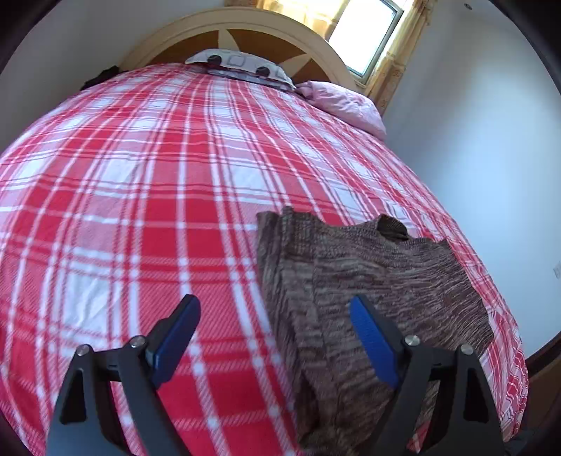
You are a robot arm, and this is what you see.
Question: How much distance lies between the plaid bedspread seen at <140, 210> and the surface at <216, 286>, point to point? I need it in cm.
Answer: ~10.7 cm

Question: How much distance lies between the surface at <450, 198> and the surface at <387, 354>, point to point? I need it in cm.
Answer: ~199.3 cm

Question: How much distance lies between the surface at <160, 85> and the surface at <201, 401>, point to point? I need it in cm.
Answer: ~80.9 cm

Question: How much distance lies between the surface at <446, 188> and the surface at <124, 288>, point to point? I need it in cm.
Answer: ~210.7 cm

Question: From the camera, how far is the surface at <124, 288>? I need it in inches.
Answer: ~5.1 in

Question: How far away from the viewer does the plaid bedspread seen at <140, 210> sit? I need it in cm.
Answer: ~17.8 cm

